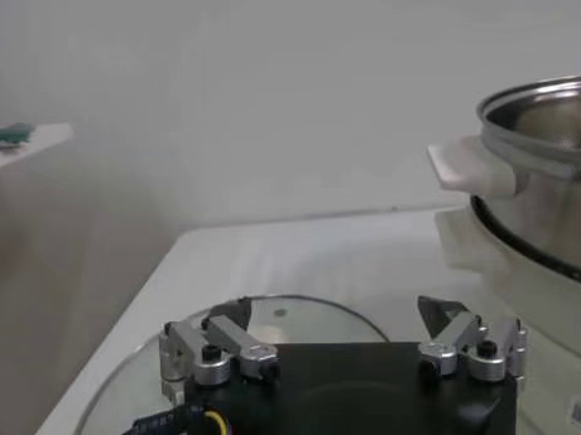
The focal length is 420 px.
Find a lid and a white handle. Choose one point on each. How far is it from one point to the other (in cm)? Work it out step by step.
Lid: at (303, 319), depth ≈ 44.7 cm
White handle: at (471, 172), depth ≈ 26.8 cm
Offset across the image ≈ 18.3 cm
Depth offset = 44.7 - 26.8 = 17.9 cm
Distance = √(offset across the image² + depth offset²) = √(18.3² + 17.9²) = 25.6 cm
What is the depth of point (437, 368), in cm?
15.3
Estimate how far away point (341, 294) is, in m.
0.493
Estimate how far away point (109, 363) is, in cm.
43.0
